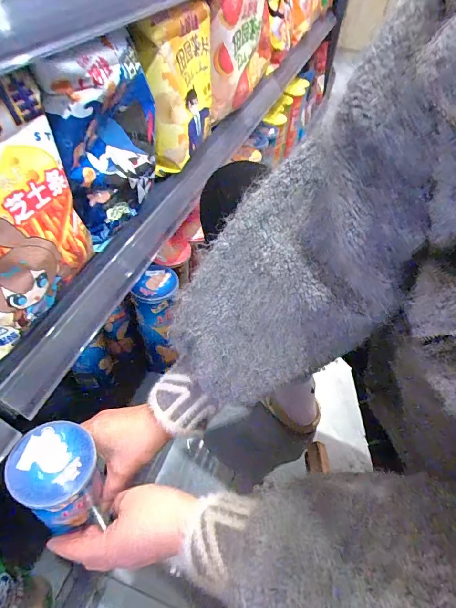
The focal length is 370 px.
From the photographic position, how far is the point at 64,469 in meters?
0.32

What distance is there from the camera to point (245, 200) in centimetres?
29.8

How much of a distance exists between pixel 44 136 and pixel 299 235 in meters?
0.22

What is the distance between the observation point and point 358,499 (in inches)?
8.65

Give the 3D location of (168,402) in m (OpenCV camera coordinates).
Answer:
(-0.059, 0.097, 0.361)

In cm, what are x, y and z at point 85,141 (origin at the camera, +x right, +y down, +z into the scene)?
(-13.8, -15.8, 35.4)

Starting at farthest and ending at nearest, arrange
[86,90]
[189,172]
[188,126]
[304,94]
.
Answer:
1. [304,94]
2. [189,172]
3. [188,126]
4. [86,90]

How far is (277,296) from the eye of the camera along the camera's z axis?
0.28 m

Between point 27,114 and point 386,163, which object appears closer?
point 386,163

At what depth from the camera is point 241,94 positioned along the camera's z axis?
2.102 ft

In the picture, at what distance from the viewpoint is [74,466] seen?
322 millimetres

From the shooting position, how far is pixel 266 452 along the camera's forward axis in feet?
2.24

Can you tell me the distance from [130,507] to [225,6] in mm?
619

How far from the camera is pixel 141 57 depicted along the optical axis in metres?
0.39

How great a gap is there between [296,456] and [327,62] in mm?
1483

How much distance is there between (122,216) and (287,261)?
0.25 metres

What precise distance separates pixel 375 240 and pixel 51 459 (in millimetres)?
321

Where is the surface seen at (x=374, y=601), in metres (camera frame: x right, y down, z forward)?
(0.069, 0.139, 0.171)

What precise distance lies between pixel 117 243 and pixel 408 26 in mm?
341

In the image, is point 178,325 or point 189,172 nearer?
point 178,325

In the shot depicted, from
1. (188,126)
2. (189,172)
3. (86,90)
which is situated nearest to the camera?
(86,90)

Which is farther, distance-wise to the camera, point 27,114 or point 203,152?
point 203,152

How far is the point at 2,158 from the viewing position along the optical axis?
0.27 m
